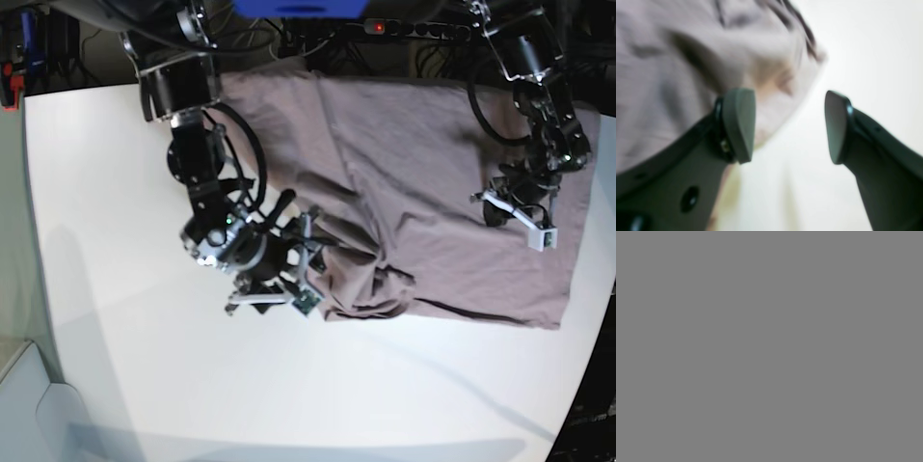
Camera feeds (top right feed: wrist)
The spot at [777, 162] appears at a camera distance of 7.4 in.
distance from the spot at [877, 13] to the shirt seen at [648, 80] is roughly 12.0 in
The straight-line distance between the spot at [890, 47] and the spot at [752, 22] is 7.7 in.
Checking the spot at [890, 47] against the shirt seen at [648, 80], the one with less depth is the shirt seen at [648, 80].
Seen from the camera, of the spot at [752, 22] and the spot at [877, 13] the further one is the spot at [877, 13].
